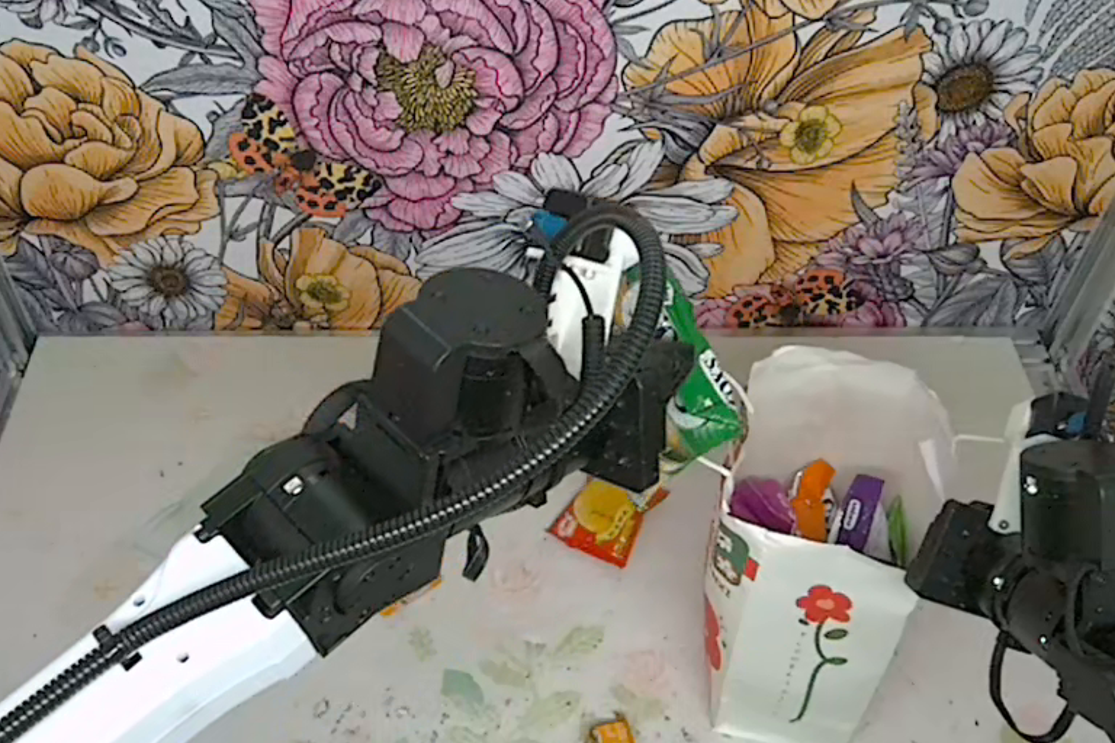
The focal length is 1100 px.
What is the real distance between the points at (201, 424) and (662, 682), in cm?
54.1
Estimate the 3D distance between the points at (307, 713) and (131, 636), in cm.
54.1
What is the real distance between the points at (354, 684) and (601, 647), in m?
0.222
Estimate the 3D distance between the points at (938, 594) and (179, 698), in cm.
47.7
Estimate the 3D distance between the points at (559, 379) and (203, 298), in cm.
77.6
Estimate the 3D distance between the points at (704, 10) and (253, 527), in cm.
72.0
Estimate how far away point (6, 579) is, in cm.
102.5
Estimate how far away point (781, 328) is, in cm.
128.6
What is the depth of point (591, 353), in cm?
56.3
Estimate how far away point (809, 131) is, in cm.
107.7
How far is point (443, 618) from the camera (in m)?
1.020
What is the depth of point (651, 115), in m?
1.056
